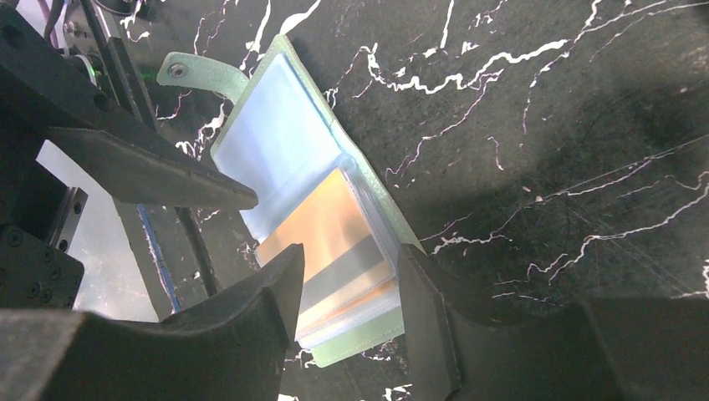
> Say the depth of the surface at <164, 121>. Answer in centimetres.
Approximately 29.4 cm.
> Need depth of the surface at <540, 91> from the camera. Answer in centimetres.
Approximately 12.1 cm.
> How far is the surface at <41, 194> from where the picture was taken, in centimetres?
Approximately 16.3 cm.
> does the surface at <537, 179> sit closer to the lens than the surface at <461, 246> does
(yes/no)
Yes.
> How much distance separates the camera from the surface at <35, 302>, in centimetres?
Approximately 14.6 cm.
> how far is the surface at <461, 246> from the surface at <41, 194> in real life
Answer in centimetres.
Approximately 18.9 cm.
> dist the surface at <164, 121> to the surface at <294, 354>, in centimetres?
Approximately 21.1 cm.
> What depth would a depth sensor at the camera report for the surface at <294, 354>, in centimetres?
Approximately 23.8 cm.
